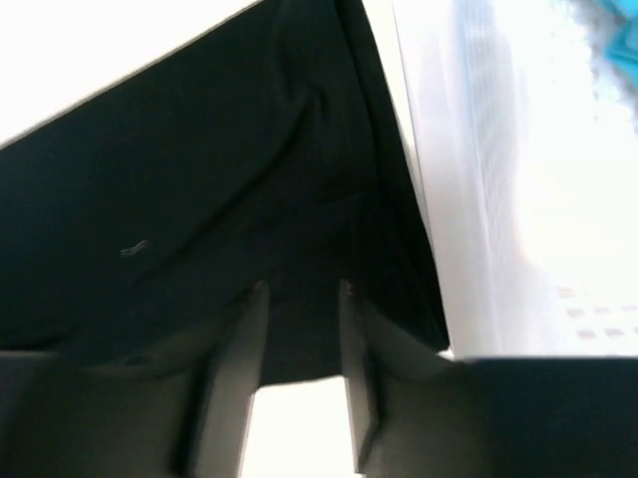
is the point at x=513, y=84 nearer to camera compared to the point at x=270, y=167 Yes.
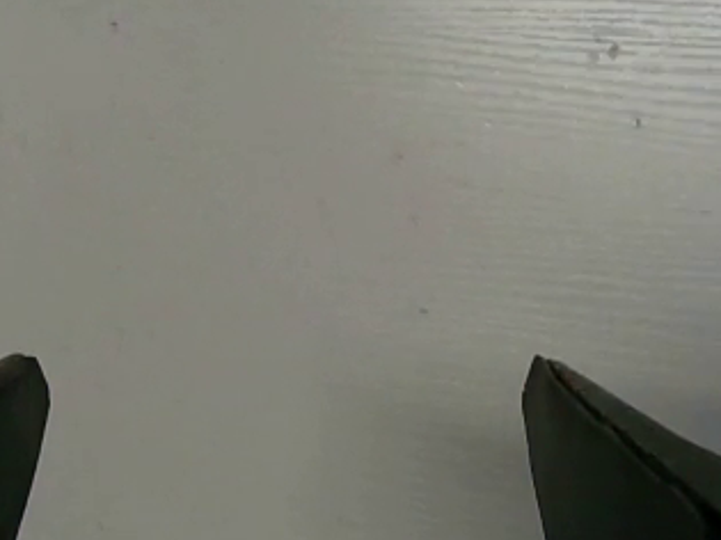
is the point at x=188, y=241 nearer to camera compared to the point at x=481, y=72 No.
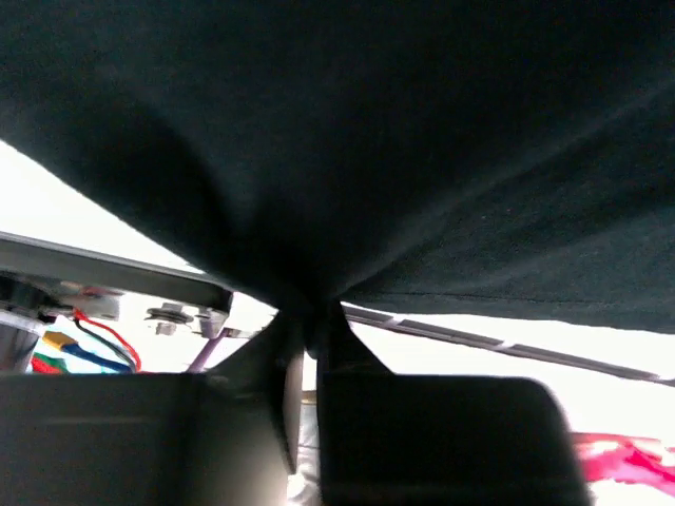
is the point at x=643, y=203 nearer to camera compared to the point at x=213, y=280 Yes.
